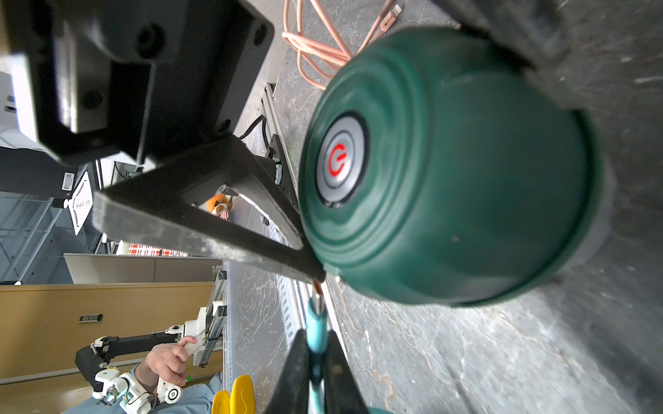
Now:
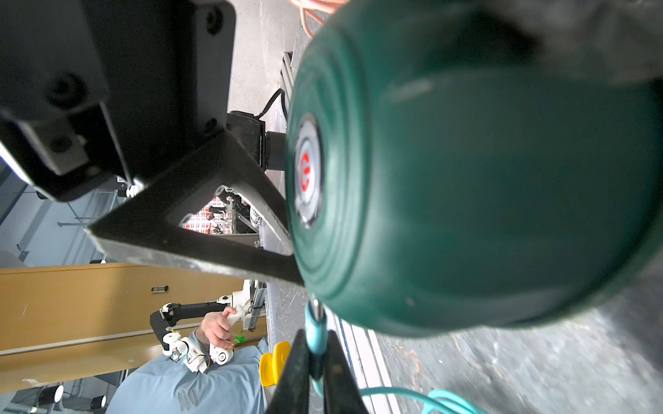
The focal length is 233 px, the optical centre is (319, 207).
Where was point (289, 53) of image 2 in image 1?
[272, 84]
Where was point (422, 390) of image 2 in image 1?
[395, 412]
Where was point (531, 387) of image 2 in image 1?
[493, 397]
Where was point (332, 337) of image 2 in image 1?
on the gripper
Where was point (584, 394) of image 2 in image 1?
[534, 398]
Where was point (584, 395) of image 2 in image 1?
[535, 399]
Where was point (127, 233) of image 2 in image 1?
moved
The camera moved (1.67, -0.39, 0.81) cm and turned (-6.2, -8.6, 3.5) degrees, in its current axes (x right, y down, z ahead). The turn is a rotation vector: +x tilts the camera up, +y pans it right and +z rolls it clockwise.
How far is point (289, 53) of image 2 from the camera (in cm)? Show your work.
In image 1: (272, 84)
Lens distortion: small, but non-square pixels can throw off triangulation
Depth by eye ≈ 57.7 cm
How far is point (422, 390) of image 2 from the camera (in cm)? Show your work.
In image 1: (395, 412)
Lens distortion: small, but non-square pixels can throw off triangulation
Depth by eye ≈ 17.2 cm
